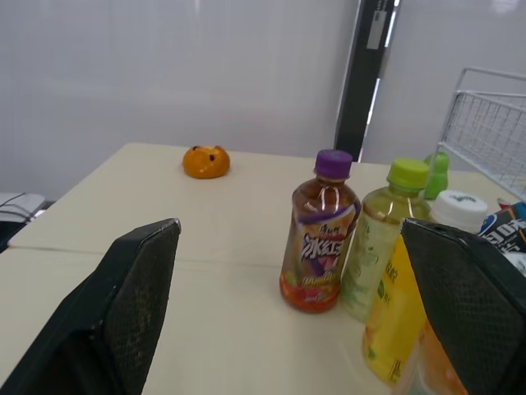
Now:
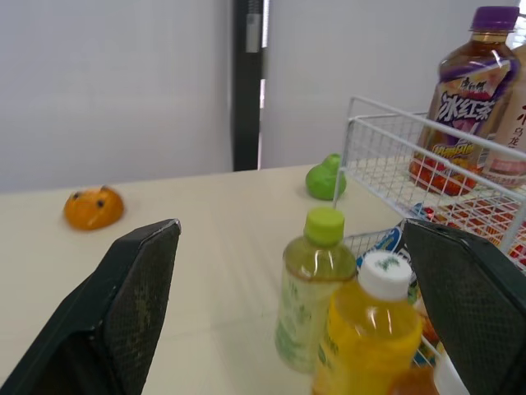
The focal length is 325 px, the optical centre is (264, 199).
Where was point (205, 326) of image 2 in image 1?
[277, 265]
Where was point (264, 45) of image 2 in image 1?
[386, 45]
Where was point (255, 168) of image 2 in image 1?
[355, 160]
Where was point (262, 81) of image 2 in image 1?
[378, 80]
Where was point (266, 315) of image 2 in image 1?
hidden
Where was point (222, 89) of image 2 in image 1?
[336, 83]
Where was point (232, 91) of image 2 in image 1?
[345, 86]
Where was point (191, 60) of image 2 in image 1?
[313, 52]
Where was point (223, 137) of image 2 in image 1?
[328, 129]
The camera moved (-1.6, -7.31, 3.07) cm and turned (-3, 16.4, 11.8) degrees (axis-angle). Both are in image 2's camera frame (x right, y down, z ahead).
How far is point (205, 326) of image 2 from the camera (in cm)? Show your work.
Match in image 1: (277, 265)
Lens distortion: small
With the camera's turn undone = (277, 265) rotated by (3, -16.4, -11.8) degrees = (195, 254)
Parallax in y = 254 − 326 = -72 px
Pixels from centre = 254 − 199 = 55 px
Depth = (focal length × move down − pixels from centre × move ahead) ÷ parallax = (325 × (-7.31) − 55 × 3.07) ÷ (-72) = (-2375.75 − 168.85) ÷ (-72) = -2544.6 ÷ (-72) = 35.3 cm
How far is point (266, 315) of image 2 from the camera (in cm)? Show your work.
Match in image 1: hidden, so can't triangulate
Depth by eye ≈ 36.7 cm
